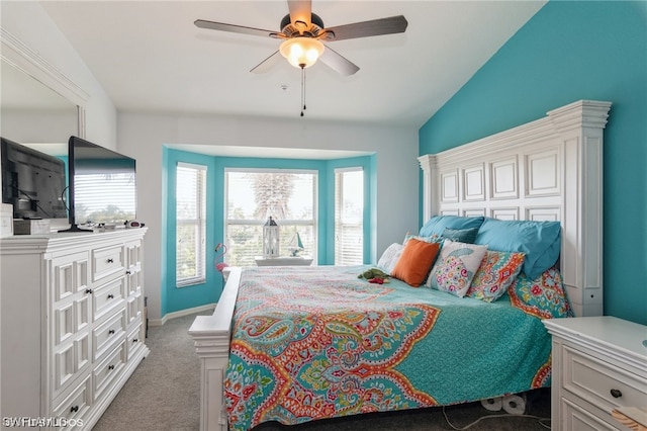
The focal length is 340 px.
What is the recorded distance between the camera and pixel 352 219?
4953 mm

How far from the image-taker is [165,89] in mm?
3459

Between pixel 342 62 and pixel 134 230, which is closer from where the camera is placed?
pixel 342 62

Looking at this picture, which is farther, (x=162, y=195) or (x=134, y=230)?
(x=162, y=195)

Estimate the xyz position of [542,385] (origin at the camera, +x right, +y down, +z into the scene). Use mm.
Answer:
(1303, 1014, 2041)

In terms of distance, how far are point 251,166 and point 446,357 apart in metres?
3.76

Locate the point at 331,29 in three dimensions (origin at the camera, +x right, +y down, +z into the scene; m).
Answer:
(0.04, -1.03, 1.90)

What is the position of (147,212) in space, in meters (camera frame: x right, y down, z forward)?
(-2.01, -0.03, 3.91)

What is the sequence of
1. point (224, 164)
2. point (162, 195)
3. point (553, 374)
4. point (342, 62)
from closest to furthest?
point (553, 374), point (342, 62), point (162, 195), point (224, 164)

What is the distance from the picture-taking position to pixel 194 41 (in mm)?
2852

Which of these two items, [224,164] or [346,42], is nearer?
[346,42]

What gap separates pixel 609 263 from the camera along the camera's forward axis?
2.13 m

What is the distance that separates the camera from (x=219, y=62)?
3115 millimetres

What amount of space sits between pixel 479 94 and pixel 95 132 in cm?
374

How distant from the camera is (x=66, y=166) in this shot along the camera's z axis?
2459 mm

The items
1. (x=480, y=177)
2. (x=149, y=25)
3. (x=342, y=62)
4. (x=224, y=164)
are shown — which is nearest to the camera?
(x=342, y=62)

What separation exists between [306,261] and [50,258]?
10.4ft

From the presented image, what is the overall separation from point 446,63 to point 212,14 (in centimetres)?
212

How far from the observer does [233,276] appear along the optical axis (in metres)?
3.01

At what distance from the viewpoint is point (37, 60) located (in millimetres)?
2301

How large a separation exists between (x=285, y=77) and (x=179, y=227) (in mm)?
2354

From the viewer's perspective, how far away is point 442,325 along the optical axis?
197 cm

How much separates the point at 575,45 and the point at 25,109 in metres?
3.63
